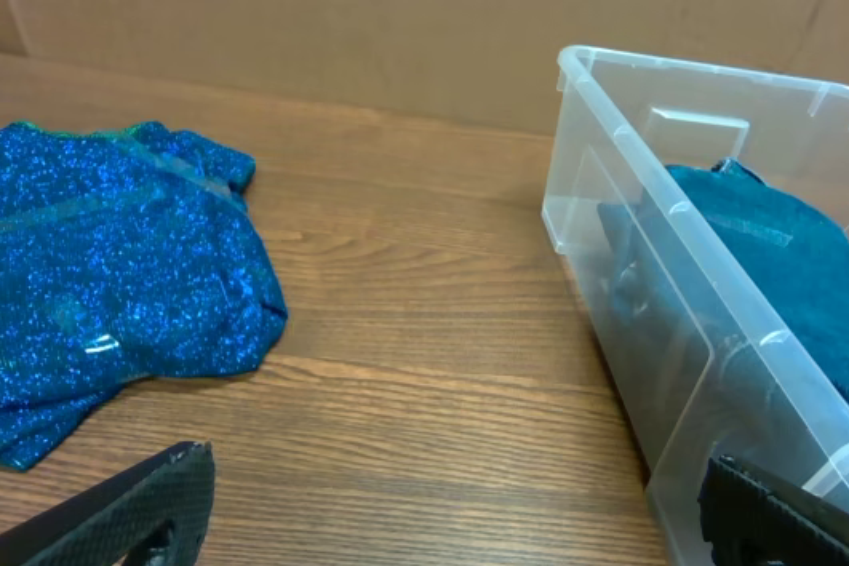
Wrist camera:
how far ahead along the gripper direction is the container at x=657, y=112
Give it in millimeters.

Around 380 mm forward.

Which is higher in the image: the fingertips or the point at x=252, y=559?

The fingertips are higher in the image.

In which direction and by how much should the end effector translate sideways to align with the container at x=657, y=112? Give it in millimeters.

From here, 163 mm to the right.

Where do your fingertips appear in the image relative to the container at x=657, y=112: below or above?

In the image, the fingertips are below the container at x=657, y=112.

